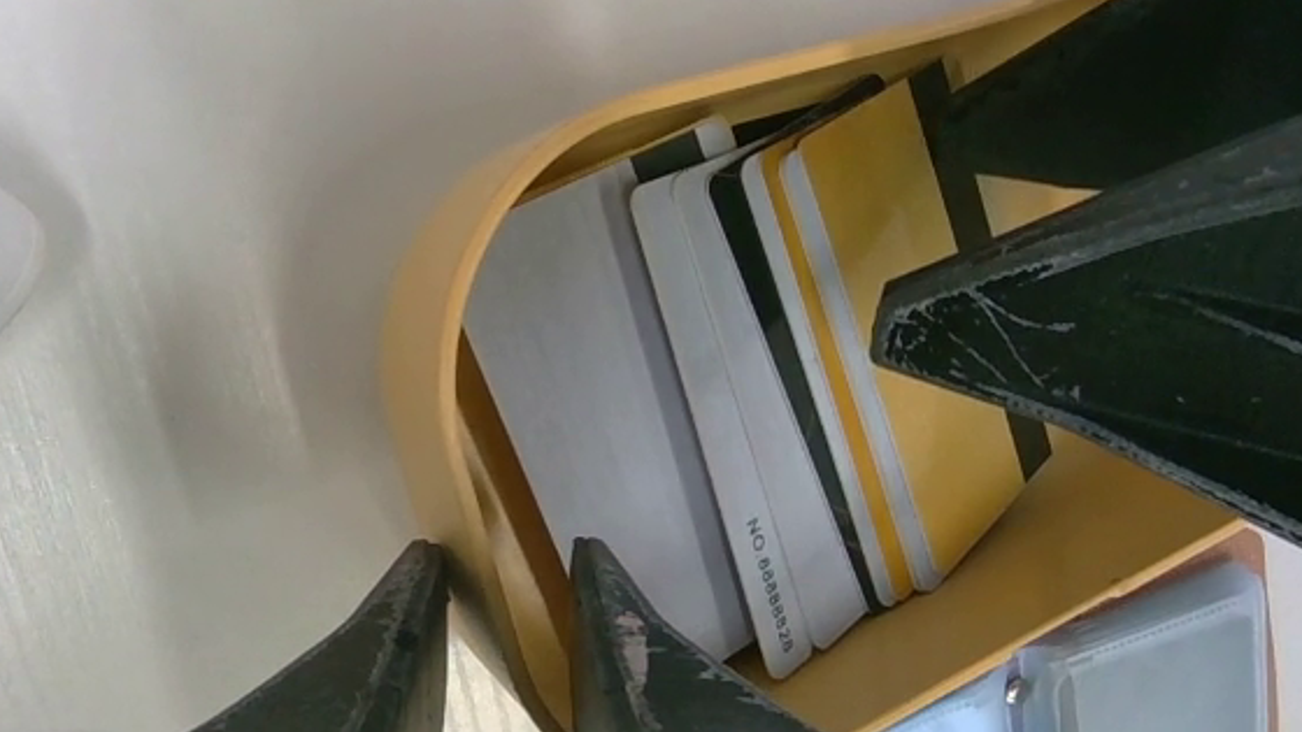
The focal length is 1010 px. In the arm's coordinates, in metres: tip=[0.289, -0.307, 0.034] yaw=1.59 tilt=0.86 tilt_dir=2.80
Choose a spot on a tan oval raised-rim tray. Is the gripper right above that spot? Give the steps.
Tan oval raised-rim tray: pixel (1103, 526)
Spot straight below the gripper: (506, 562)
Error right in the picture ≈ 0.122 m
Error up in the picture ≈ -0.003 m
Picture right, in the arm's axes = (cos(yaw), sin(yaw)) = (cos(1.59), sin(1.59)) = (-0.019, 1.000)
Picture up, in the arm's axes = (-sin(yaw), cos(yaw)) = (-1.000, -0.019)
Move = error right × picture right + error up × picture up = 0.122 × (-0.019, 1.000) + (-0.003) × (-1.000, -0.019) = (0.001, 0.122) m
Target = tip + move = (0.289, -0.307) + (0.001, 0.122) = (0.290, -0.185) m
Length of the move = √(0.001² + 0.122²) = 0.122 m
Lined up (within 0.02 m)? 0.122 ≥ 0.02, so no
